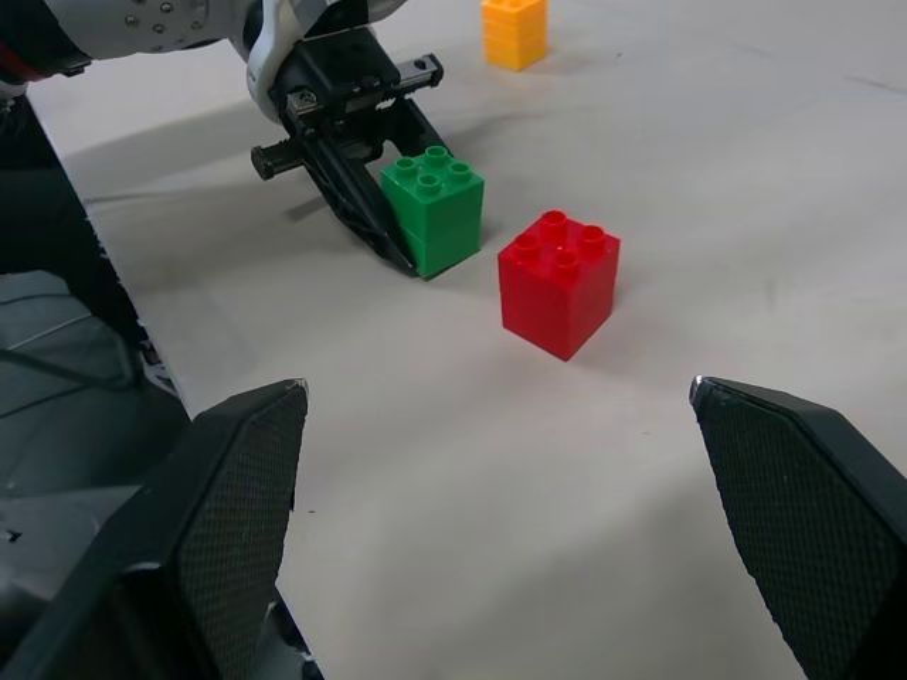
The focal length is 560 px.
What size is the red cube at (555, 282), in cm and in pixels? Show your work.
True size ≈ 4.5 cm
Endpoints: (524, 338), (587, 226)
Apparent size = √((587 − 524)² + (338 − 226)²) = 129 px
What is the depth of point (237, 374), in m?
0.213
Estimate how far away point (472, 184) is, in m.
0.223
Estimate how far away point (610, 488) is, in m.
0.162
